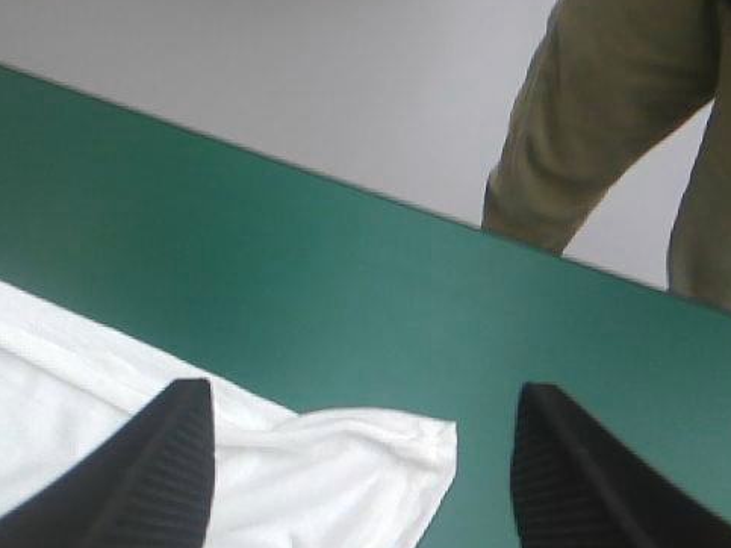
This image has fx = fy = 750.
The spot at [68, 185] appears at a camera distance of 51.7 centimetres.
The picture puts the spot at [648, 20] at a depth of 58.0 centimetres.
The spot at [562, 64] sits 68.8 centimetres from the camera.
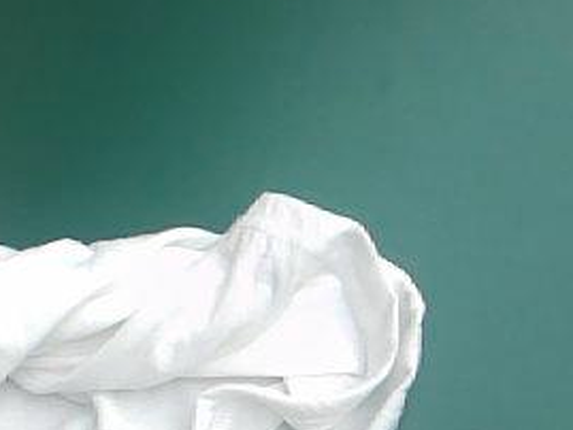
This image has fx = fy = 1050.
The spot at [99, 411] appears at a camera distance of 39.4 centimetres.
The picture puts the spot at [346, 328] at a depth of 40.5 centimetres.
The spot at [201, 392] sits 39.8 centimetres from the camera.
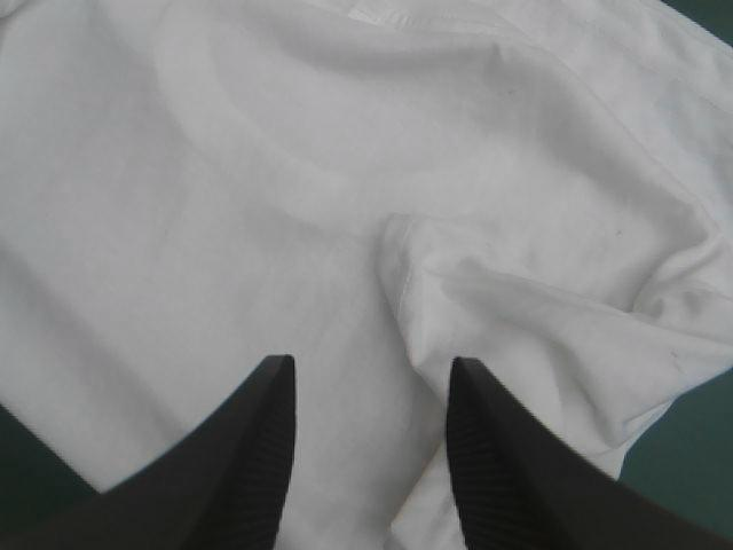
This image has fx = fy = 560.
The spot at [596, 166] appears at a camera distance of 24.0 centimetres.
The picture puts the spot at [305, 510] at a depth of 24.2 centimetres.
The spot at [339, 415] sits 24.7 centimetres from the camera.
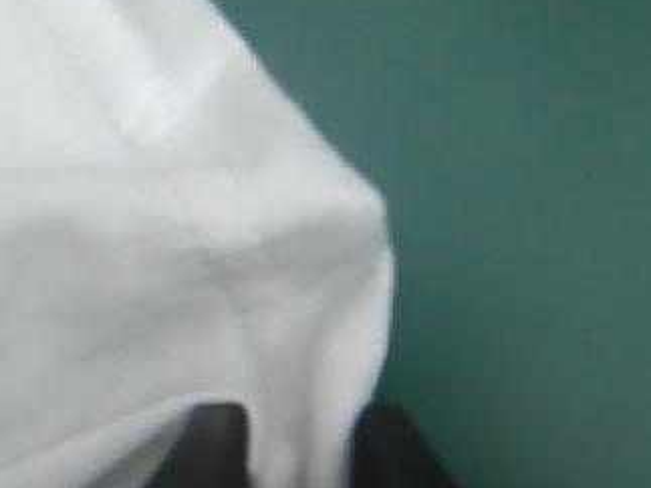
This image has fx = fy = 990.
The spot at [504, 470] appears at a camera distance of 12.8 centimetres.
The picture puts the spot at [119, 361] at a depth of 13.3 centimetres.
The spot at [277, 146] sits 13.8 centimetres from the camera.
